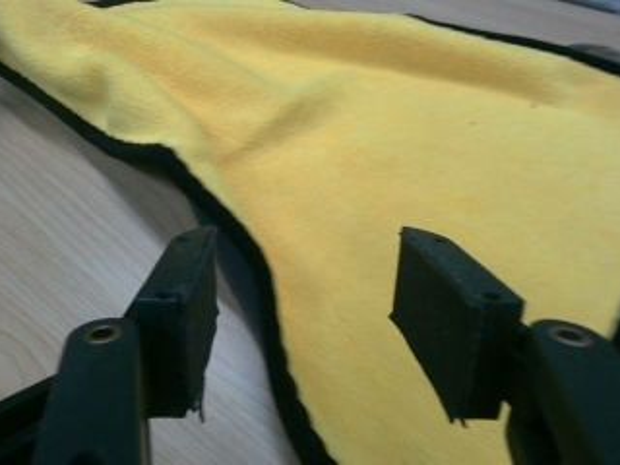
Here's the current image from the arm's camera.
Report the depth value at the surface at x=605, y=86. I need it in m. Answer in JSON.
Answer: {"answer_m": 0.292}
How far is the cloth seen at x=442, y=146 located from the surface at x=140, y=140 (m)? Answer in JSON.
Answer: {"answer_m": 0.166}
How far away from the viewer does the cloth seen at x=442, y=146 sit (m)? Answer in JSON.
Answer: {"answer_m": 0.244}
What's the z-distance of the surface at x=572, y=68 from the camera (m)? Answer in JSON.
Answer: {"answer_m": 0.294}
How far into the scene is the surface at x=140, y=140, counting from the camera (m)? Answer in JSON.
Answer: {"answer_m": 0.215}
